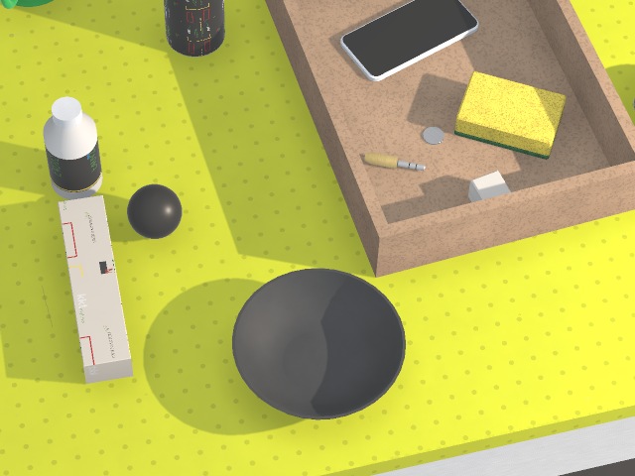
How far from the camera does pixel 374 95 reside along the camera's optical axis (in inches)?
79.39

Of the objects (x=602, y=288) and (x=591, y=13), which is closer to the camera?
(x=602, y=288)

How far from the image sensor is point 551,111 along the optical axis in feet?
6.466

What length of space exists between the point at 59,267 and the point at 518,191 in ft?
1.566

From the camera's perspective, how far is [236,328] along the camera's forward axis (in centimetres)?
180.3

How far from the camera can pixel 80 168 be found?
1889 millimetres

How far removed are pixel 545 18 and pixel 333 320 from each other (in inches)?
17.86

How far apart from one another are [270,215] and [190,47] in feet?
0.749

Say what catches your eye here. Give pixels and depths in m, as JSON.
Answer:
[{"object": "bottle", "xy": [72, 151], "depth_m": 1.862}, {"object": "phone", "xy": [407, 36], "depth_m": 2.053}]

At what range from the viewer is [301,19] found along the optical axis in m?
1.980

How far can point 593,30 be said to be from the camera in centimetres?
207.9

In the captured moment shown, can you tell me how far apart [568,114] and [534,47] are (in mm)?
99

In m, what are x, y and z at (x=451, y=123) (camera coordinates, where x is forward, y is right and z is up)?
(1.998, 0.147, 0.125)

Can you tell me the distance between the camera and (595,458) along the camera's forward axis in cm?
282.1

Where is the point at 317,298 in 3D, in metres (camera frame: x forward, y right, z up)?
(1.854, 0.001, -0.062)

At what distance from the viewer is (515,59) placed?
204.9cm

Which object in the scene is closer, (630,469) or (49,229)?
(630,469)
